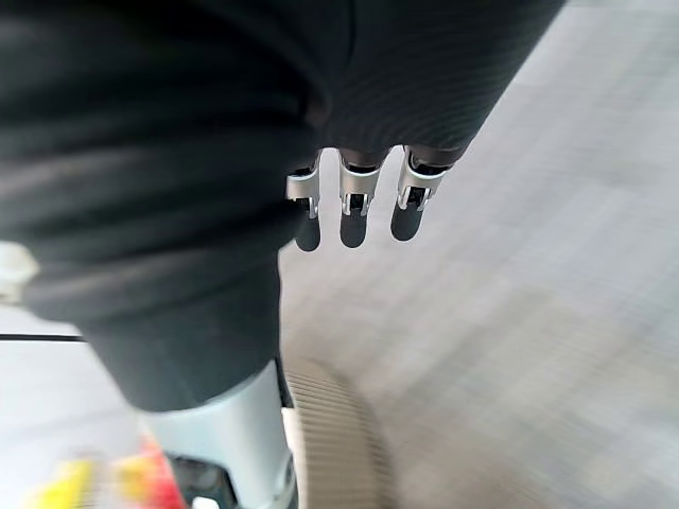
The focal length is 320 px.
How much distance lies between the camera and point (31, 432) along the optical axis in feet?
2.885

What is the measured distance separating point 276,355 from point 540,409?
0.576m

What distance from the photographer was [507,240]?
2.025ft

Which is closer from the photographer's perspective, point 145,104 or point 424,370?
point 145,104

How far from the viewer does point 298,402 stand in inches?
23.58

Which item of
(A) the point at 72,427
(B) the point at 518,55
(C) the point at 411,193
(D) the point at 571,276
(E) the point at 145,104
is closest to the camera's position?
(E) the point at 145,104

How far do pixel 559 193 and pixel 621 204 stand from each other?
0.092 meters

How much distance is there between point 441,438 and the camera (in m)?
0.585

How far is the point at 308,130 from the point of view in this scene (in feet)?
0.199

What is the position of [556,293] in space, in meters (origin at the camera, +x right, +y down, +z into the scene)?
(0.372, 0.042, 0.534)

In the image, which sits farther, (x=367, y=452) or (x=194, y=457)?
(x=367, y=452)

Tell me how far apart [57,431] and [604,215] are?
1.405 metres

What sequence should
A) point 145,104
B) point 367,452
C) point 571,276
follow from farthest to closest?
point 367,452 > point 571,276 > point 145,104

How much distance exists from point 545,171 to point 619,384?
0.383 m

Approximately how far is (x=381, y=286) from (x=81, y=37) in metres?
0.782

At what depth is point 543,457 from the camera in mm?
477

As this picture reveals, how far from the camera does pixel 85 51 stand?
3.6 cm

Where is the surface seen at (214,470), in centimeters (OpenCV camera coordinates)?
(-2.6, 4.5, 7.1)

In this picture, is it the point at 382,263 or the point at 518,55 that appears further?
the point at 382,263

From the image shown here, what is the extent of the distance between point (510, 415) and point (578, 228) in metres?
0.330

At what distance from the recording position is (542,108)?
65.8cm

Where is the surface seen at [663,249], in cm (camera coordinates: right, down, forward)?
(47.6, -2.6, 45.7)

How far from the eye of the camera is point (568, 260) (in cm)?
53.7
